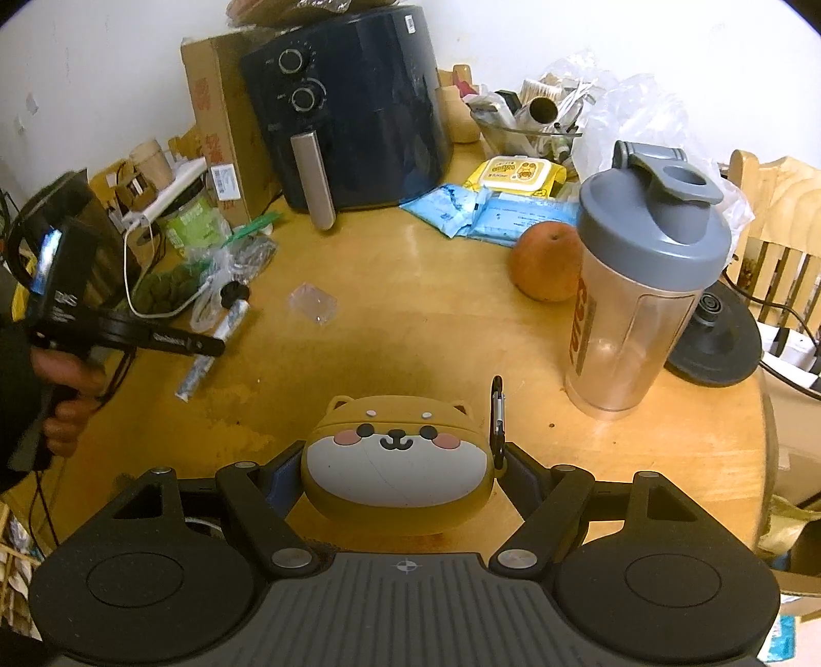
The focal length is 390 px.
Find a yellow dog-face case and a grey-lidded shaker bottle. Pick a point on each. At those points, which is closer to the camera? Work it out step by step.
Yellow dog-face case: at (395, 462), depth ≈ 10.4 cm
Grey-lidded shaker bottle: at (637, 277), depth ≈ 16.0 cm
Comparison: 10.4 < 16.0
Closer: yellow dog-face case
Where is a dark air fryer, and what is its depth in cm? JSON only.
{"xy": [354, 103], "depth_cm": 39.4}
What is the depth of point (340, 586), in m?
0.05
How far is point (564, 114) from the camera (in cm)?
37.9
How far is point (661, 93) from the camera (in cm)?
28.9
